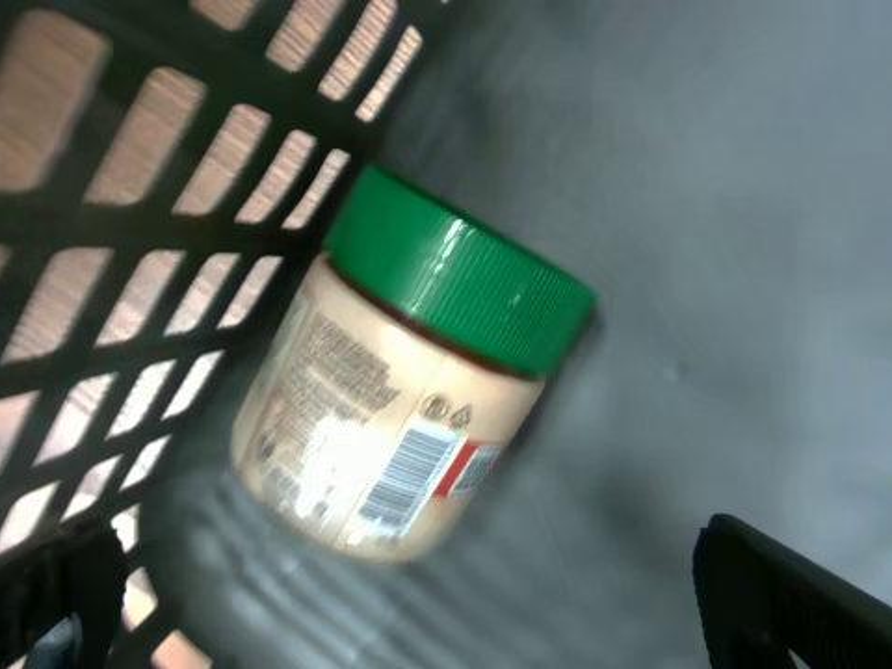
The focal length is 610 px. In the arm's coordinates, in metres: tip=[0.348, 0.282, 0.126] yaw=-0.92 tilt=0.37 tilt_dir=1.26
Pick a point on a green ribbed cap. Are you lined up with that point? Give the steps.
Green ribbed cap: at (441, 268)
Going straight down, the gripper lands at: (452, 451)
Offset right in the picture ≈ -0.003 m
Offset up in the picture ≈ 0.042 m
Picture right, in the arm's axes = (cos(yaw), sin(yaw)) = (cos(-0.92), sin(-0.92)) = (0.606, -0.796)
Picture up, in the arm's axes = (-sin(yaw), cos(yaw)) = (0.796, 0.606)
Move = offset right × picture right + offset up × picture up = -0.003 × (0.606, -0.796) + 0.042 × (0.796, 0.606) = (0.032, 0.028) m
Target = tip + move = (0.348, 0.282) + (0.032, 0.028) = (0.380, 0.310) m
Length of the move = √(0.032² + 0.028²) = 0.043 m
Lined up (within 0.02 m)? 0.043 ≥ 0.02, so no
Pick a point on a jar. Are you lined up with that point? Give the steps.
Jar: at (433, 324)
Going straight down, the gripper lands at: (452, 451)
Offset right in the picture ≈ -0.004 m
Offset up in the picture ≈ 0.029 m
Picture right, in the arm's axes = (cos(yaw), sin(yaw)) = (cos(-0.92), sin(-0.92)) = (0.606, -0.796)
Picture up, in the arm's axes = (-sin(yaw), cos(yaw)) = (0.796, 0.606)
Move = offset right × picture right + offset up × picture up = -0.004 × (0.606, -0.796) + 0.029 × (0.796, 0.606) = (0.021, 0.021) m
Target = tip + move = (0.348, 0.282) + (0.021, 0.021) = (0.369, 0.303) m
Length of the move = √(0.021² + 0.021²) = 0.030 m
Lined up (within 0.02 m)? 0.030 ≥ 0.02, so no
